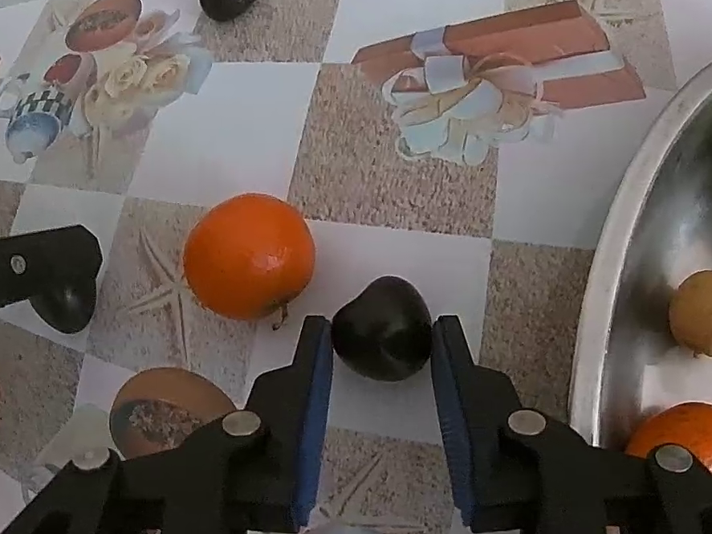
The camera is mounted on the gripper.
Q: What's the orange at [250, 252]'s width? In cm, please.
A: Something like 3.2 centimeters.
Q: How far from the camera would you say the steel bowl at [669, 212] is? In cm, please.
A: Estimated at 12.0 centimeters.
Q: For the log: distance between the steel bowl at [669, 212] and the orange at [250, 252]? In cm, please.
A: 11.4 centimeters
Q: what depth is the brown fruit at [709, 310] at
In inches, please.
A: Around 4.1 inches.
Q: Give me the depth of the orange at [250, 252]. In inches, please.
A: I'd estimate 4.7 inches.
